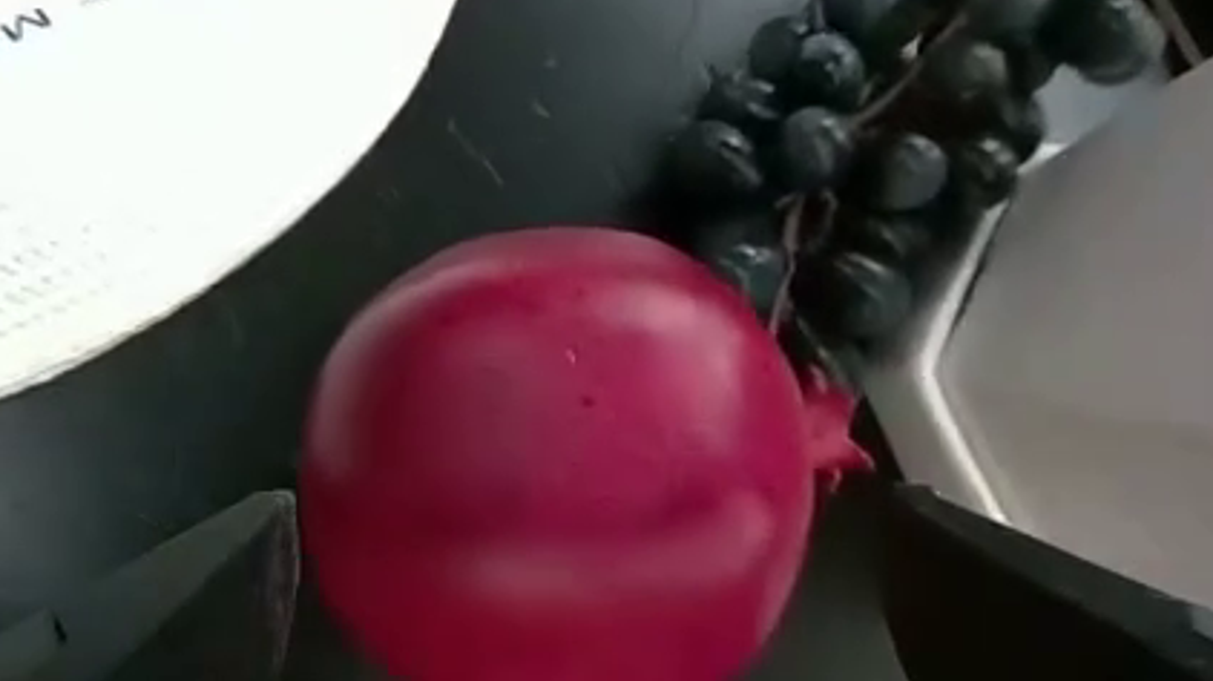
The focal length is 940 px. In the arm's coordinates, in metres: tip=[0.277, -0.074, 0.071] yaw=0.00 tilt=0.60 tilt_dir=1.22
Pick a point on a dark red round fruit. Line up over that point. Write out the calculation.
Dark red round fruit: at (556, 472)
Going straight down, the gripper lands at: (611, 539)
Gap right in the picture ≈ -0.007 m
Gap up in the picture ≈ 0.007 m
Picture right, in the arm's axes = (cos(yaw), sin(yaw)) = (cos(0.00), sin(0.00)) = (1.000, 0.000)
Picture up, in the arm's axes = (-sin(yaw), cos(yaw)) = (0.000, 1.000)
Move = gap right * picture right + gap up * picture up = -0.007 * (1.000, 0.000) + 0.007 * (0.000, 1.000) = (-0.007, 0.007) m
Target = tip + move = (0.277, -0.074) + (-0.007, 0.007) = (0.270, -0.067) m
Length of the move = sqrt((-0.007)^2 + 0.007^2) = 0.010 m
Lined up already (within 0.02 m)? 0.010 < 0.02, so yes
